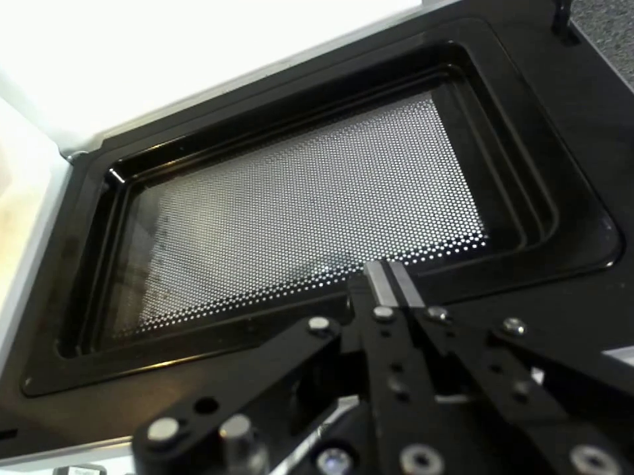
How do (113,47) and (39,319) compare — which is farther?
(113,47)

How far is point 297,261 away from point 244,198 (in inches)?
2.78

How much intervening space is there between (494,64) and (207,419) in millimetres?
240

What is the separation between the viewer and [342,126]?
29.6cm

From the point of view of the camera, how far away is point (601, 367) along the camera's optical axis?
0.106 m

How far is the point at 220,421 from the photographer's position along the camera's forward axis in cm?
8.7

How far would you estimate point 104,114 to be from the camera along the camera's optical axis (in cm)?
35.8

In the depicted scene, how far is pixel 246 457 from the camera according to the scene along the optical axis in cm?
8.7

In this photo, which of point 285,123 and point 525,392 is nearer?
point 525,392

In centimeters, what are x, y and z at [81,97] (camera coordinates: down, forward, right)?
(-11.0, 34.4, -18.4)

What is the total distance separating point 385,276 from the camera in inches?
6.06

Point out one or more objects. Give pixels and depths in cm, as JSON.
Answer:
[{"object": "microwave door", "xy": [302, 198], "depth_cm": 27.8}]

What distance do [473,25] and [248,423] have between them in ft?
0.894

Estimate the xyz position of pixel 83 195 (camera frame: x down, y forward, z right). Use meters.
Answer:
(-0.031, 0.329, -0.174)

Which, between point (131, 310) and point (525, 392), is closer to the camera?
point (525, 392)

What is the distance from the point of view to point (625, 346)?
15.0 centimetres

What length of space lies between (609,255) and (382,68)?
0.593 ft

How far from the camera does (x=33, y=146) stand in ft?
1.105
